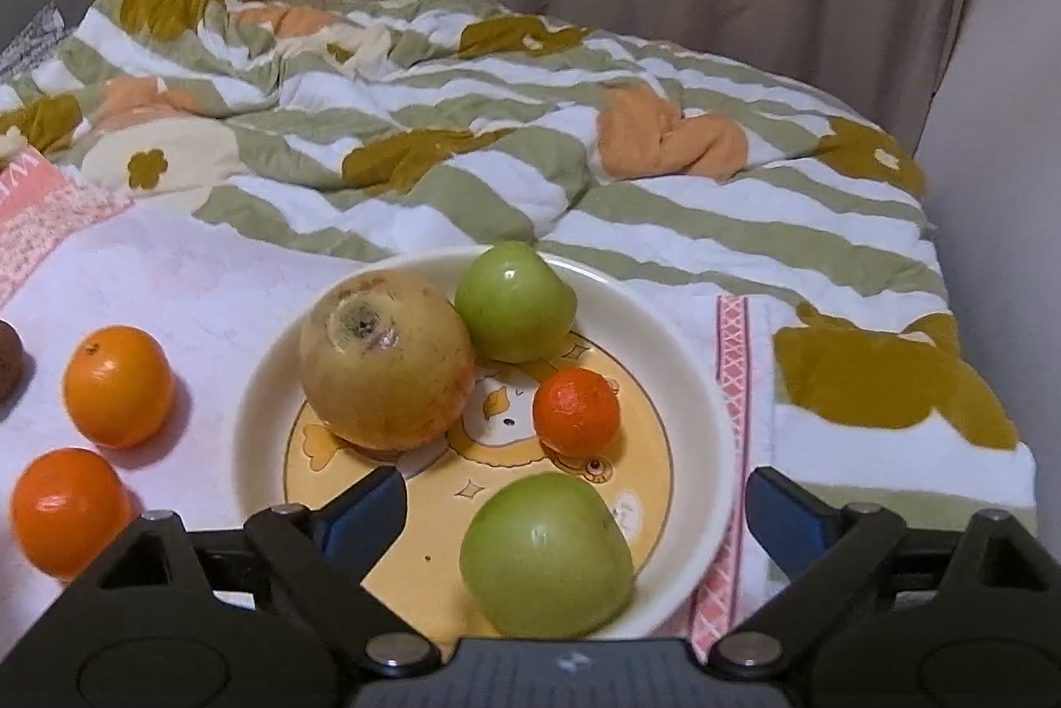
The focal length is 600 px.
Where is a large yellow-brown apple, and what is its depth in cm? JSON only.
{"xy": [387, 356], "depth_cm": 20.5}
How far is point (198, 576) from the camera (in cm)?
6.5
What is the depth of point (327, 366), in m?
0.21
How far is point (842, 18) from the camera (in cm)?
108.9
